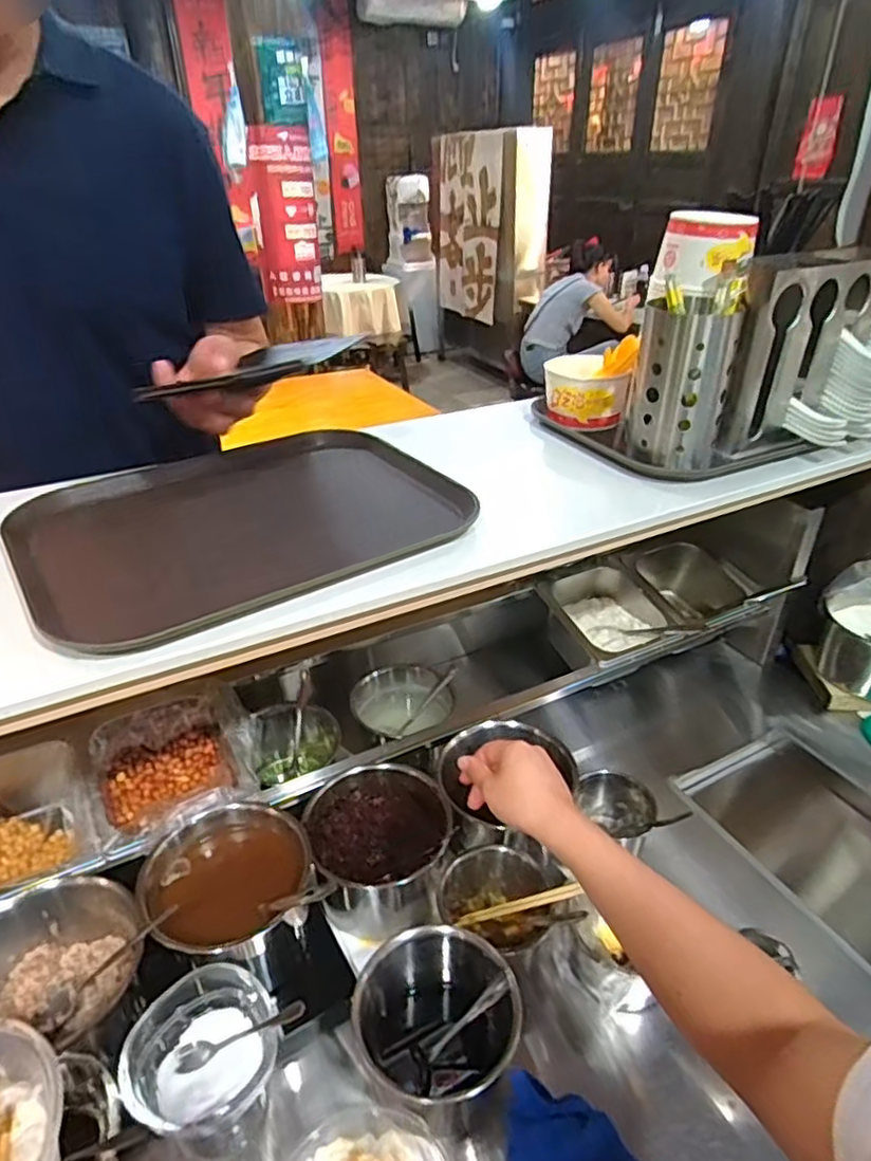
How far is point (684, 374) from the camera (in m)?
0.729
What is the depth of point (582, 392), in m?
0.870
